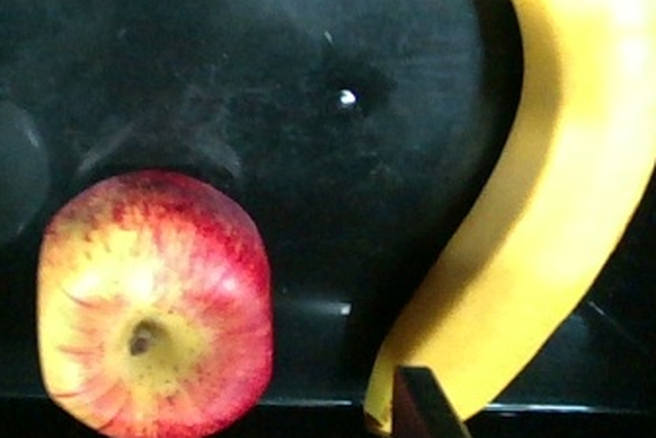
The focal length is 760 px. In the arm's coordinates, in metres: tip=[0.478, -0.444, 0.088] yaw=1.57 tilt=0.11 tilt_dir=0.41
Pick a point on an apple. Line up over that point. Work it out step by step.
Apple: at (153, 304)
Where the gripper would land: (171, 347)
Error right in the picture ≈ -0.004 m
Error up in the picture ≈ 0.012 m
Picture right, in the arm's axes = (cos(yaw), sin(yaw)) = (cos(1.57), sin(1.57)) = (0.001, 1.000)
Picture up, in the arm's axes = (-sin(yaw), cos(yaw)) = (-1.000, 0.001)
Move = error right * picture right + error up * picture up = -0.004 * (0.001, 1.000) + 0.012 * (-1.000, 0.001) = (-0.012, -0.004) m
New position = tip + move = (0.478, -0.444) + (-0.012, -0.004) = (0.466, -0.448) m
Distance to move = sqrt((-0.012)^2 + (-0.004)^2) = 0.013 m
Already lined up (within 0.02 m)? 0.013 < 0.02, so yes
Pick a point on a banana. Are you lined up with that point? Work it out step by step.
Banana: at (555, 116)
Where the gripper would land: (171, 347)
Error right in the picture ≈ 0.111 m
Error up in the picture ≈ 0.051 m
Picture right, in the arm's axes = (cos(yaw), sin(yaw)) = (cos(1.57), sin(1.57)) = (0.001, 1.000)
Picture up, in the arm's axes = (-sin(yaw), cos(yaw)) = (-1.000, 0.001)
Move = error right * picture right + error up * picture up = 0.111 * (0.001, 1.000) + 0.051 * (-1.000, 0.001) = (-0.051, 0.111) m
New position = tip + move = (0.478, -0.444) + (-0.051, 0.111) = (0.427, -0.333) m
Distance to move = sqrt((-0.051)^2 + 0.111^2) = 0.122 m
Lined up (within 0.02 m)? 0.122 >= 0.02, so no
